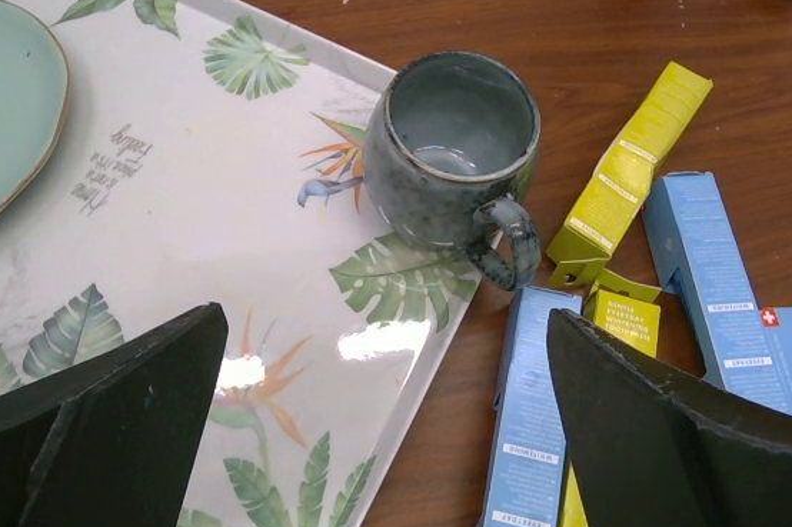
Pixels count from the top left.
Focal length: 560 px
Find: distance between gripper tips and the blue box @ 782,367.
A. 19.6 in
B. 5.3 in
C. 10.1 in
C. 10.1 in
